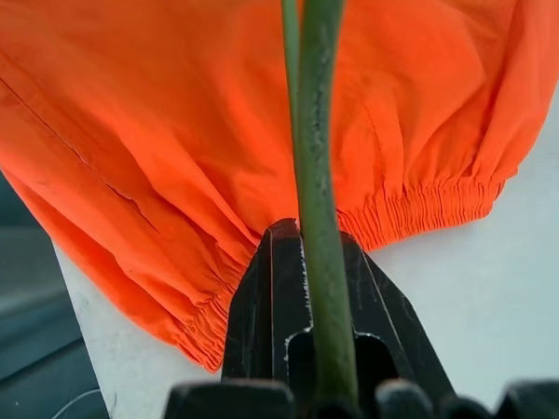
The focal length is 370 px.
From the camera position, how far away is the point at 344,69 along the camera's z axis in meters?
0.245

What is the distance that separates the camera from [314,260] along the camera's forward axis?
0.067 meters

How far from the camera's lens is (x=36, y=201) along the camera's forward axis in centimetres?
20.4

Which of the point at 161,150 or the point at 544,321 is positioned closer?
the point at 161,150

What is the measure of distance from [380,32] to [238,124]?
0.122 m

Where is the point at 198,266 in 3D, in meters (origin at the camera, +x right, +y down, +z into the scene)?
(-0.046, 0.033, 0.212)

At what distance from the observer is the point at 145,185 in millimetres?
211

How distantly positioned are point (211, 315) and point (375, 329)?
162mm

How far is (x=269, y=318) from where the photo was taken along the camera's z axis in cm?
6.2

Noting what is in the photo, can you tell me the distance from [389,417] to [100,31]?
0.833 ft

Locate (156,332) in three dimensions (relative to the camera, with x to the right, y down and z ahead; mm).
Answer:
(-70, 71, 210)

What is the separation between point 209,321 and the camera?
0.679ft

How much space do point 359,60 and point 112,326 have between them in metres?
0.234

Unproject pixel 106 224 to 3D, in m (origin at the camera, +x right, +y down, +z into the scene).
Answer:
(-0.095, 0.008, 0.200)

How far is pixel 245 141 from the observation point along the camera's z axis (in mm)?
223

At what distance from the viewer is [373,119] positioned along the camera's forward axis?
0.242 m

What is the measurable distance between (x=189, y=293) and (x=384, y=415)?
0.172m

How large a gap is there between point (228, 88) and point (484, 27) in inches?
7.56

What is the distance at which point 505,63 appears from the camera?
10.19 inches
